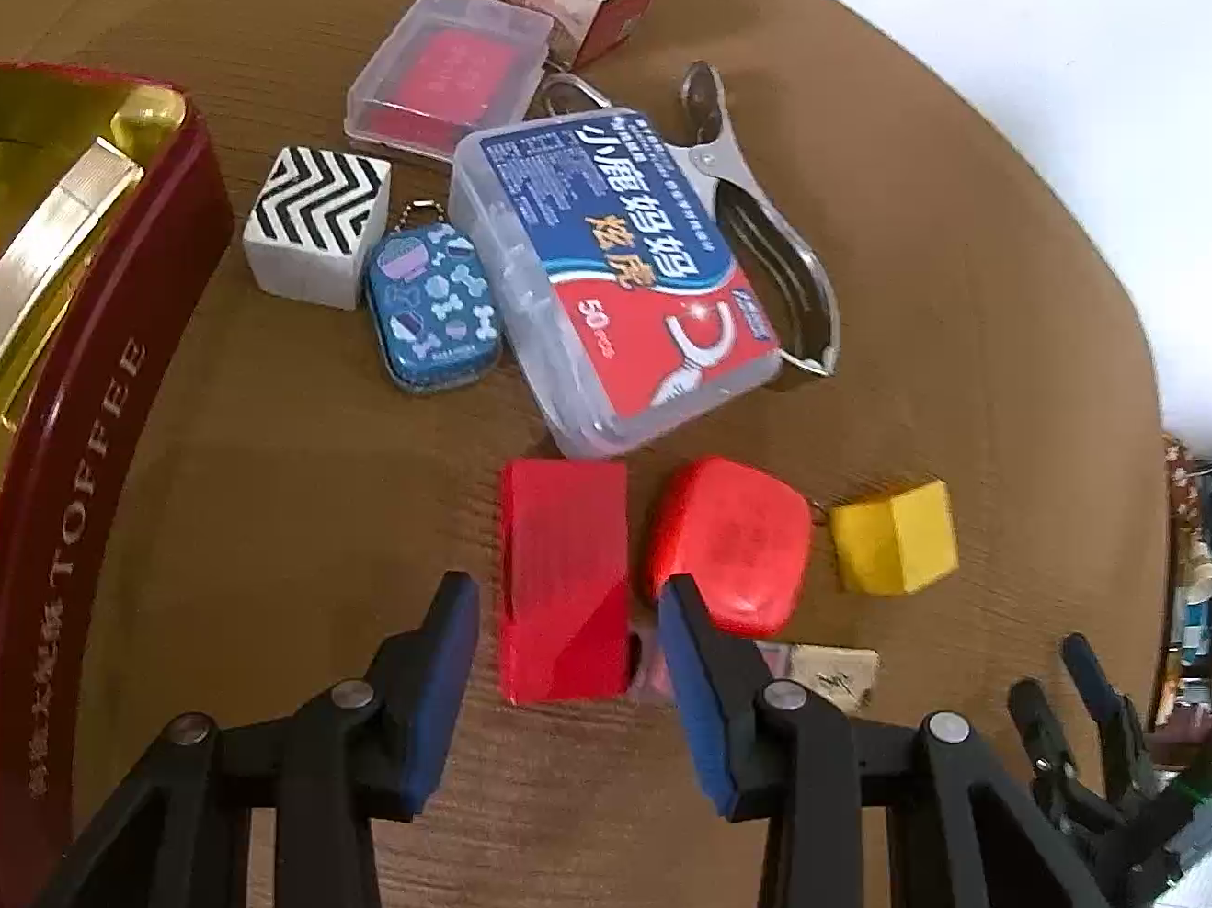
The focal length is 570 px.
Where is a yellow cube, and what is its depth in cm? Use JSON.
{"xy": [895, 537], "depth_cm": 15.7}
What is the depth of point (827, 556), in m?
0.176
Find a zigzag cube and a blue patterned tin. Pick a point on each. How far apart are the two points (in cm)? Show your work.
Zigzag cube: pixel (320, 224), depth ≈ 11.7 cm
Blue patterned tin: pixel (430, 312), depth ≈ 13.0 cm
Difference in the image plane ≈ 3.2 cm
Depth difference = 13.0 - 11.7 = 1.3 cm
Total distance = √(difference in the image plane² + depth difference²) = √(3.2² + 1.3²) = 3.5 cm
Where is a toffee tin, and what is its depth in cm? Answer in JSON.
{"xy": [118, 390], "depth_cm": 10.2}
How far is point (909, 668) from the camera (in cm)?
17.5
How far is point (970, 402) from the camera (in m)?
0.219
